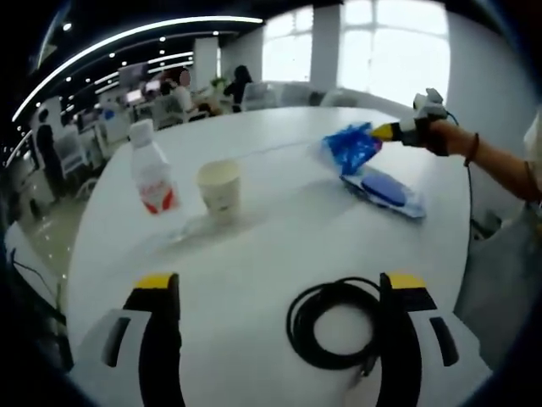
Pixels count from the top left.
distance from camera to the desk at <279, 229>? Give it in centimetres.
26.7 cm.
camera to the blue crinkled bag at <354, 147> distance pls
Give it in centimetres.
30.6 cm.
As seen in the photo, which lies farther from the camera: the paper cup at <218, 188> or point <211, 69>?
Point <211, 69>.
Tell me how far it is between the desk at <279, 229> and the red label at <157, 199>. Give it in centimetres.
17.6 cm.
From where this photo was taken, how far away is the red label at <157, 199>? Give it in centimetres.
18.4 cm.
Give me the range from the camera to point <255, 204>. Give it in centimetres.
31.2 cm.
